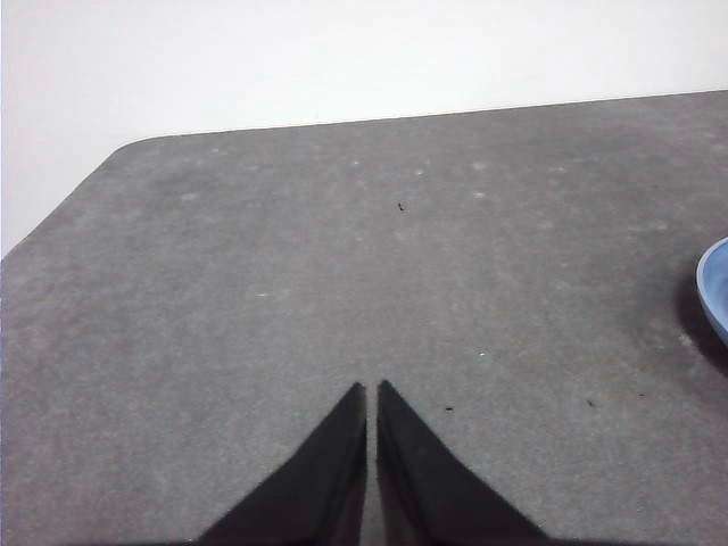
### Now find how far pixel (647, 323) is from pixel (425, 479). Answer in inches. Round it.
approx. 11in

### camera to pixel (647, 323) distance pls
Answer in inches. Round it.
approx. 13in

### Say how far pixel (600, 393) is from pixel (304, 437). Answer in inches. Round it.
approx. 6in

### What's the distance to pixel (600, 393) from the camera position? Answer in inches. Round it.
approx. 11in

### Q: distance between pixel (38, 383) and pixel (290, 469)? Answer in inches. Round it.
approx. 11in

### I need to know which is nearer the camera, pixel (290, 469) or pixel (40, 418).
pixel (290, 469)

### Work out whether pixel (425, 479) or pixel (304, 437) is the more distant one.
pixel (304, 437)

